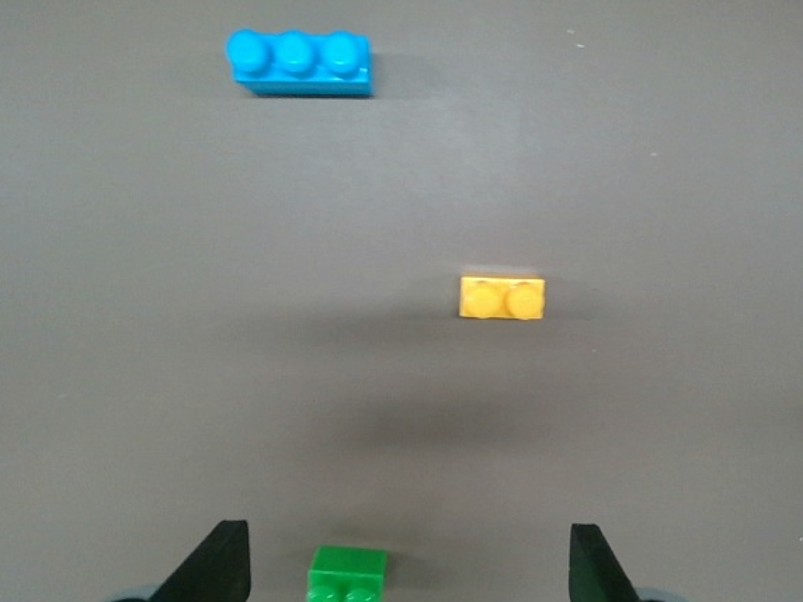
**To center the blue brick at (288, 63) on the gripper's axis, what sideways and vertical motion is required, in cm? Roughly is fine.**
left 10 cm, up 23 cm

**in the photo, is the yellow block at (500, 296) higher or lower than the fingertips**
higher

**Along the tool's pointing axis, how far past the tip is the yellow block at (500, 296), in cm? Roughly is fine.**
26 cm

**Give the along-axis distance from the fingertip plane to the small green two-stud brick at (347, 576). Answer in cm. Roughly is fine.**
28 cm

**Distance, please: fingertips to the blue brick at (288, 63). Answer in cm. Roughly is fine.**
33 cm

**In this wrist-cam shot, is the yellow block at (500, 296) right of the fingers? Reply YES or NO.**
YES

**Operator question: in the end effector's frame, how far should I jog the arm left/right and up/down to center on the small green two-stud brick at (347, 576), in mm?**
left 74 mm, down 172 mm

